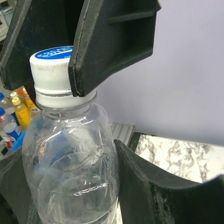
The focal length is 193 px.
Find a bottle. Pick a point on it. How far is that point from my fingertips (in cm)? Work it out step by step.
Where the fingertips would meet: at (77, 144), depth: about 14.9 cm
Bottle: at (73, 132), depth: about 9.4 cm
Ahead = object depth - fingertip depth = 9.4 - 14.9 = -5.5 cm
Right of the fingertips: about 0.1 cm
Down from the fingertips: about -1.3 cm
Straight-line distance = sqrt(ahead^2 + right^2 + down^2) = sqrt((-5.5)^2 + 0.1^2 + (-1.3)^2) = 5.7 cm
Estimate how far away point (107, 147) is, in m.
0.106
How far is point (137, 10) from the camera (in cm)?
10.9
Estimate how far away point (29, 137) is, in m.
0.103
